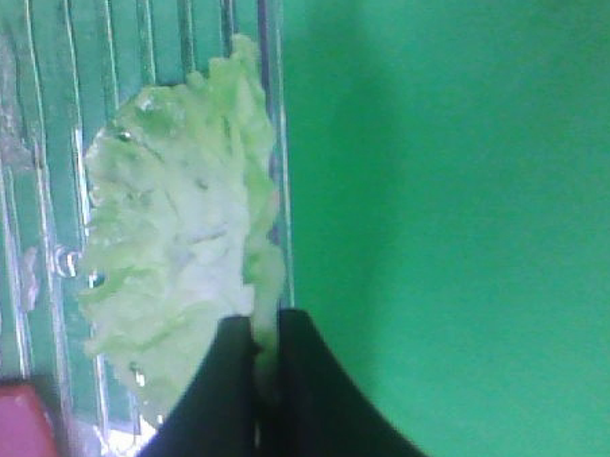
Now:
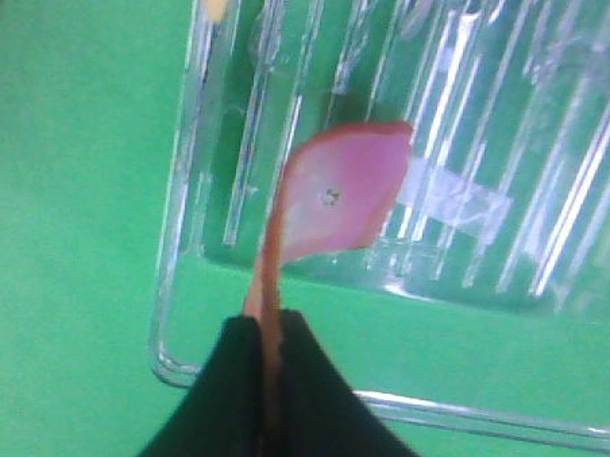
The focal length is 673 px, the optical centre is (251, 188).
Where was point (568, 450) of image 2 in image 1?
out of view
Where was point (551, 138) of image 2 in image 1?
hidden
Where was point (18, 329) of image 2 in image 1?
out of view
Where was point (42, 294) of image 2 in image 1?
out of view
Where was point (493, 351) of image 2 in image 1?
out of view
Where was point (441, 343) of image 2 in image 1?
out of view
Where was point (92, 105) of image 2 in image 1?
out of view
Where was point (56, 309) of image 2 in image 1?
out of view
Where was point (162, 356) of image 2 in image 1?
out of view
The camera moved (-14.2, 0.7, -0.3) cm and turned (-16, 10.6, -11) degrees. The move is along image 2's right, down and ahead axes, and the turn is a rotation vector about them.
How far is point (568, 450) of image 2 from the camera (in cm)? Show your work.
Same point in image 1: out of view, so can't triangulate
Depth: about 25.0 cm
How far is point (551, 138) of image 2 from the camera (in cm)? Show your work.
Same point in image 1: hidden, so can't triangulate
Depth: about 19.7 cm
